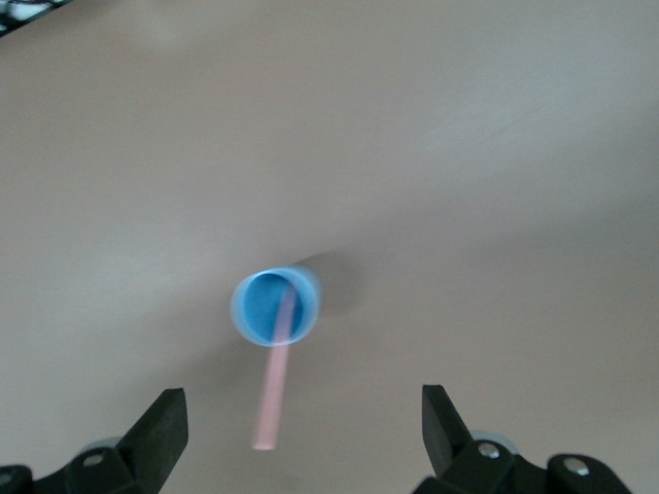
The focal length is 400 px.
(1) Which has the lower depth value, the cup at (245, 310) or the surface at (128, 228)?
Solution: That would be the cup at (245, 310).
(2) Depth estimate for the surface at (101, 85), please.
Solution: It's 501 mm away.
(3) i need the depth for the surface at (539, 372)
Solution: Around 489 mm.
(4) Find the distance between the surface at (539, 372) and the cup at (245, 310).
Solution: I'd say 365 mm.
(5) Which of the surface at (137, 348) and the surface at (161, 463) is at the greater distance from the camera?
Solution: That's the surface at (137, 348).
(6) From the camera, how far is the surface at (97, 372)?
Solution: I'd estimate 539 mm.
